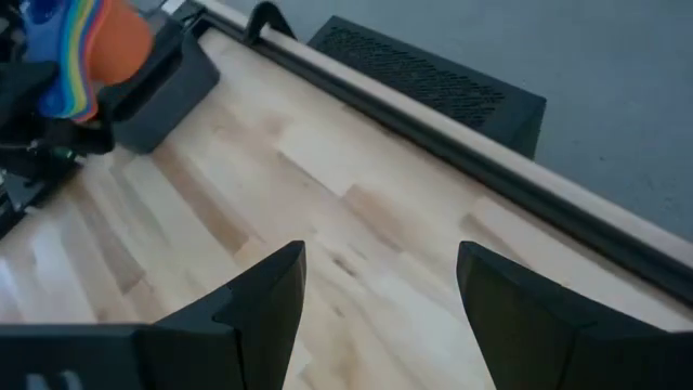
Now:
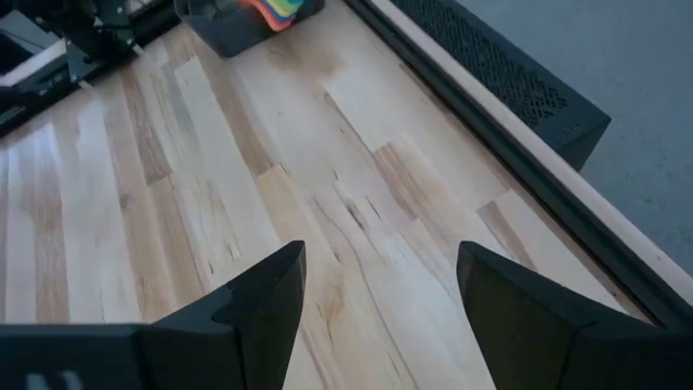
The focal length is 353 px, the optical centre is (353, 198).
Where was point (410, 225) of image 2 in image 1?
[399, 259]
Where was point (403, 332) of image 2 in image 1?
[425, 369]
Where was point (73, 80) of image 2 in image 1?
[17, 209]
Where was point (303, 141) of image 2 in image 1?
[271, 206]
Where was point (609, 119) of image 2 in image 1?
[544, 100]
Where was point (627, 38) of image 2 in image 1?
[534, 23]
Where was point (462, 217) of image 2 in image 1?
[446, 236]
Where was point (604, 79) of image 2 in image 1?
[527, 63]
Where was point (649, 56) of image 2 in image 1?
[557, 34]
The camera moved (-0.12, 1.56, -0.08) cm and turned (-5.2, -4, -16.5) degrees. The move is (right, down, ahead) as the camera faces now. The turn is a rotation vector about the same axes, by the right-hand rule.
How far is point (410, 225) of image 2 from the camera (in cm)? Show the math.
Same point in image 1: (399, 259)
Lens distortion: small
With the camera's turn undone = (399, 259) rotated by (5.2, 4, 16.5) degrees = (409, 241)
Shift in y = 241 - 225 = 16 px
Pixels from centre = 241 - 198 = 43 px
Depth = (focal length * move down - pixels from centre * move ahead) / shift = (353 * 1.56 - 43 * (-0.08)) / 16 = (550.68 - (-3.44)) / 16 = 554.12 / 16 = 34.6 cm
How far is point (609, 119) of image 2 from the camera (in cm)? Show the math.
Same point in image 1: (544, 100)
Lens distortion: small
With the camera's turn undone = (544, 100) rotated by (5.2, 4, 16.5) degrees = (608, 127)
Shift in y = 127 - 119 = 8 px, too small to triangulate
Depth by eye ~ 60.9 cm
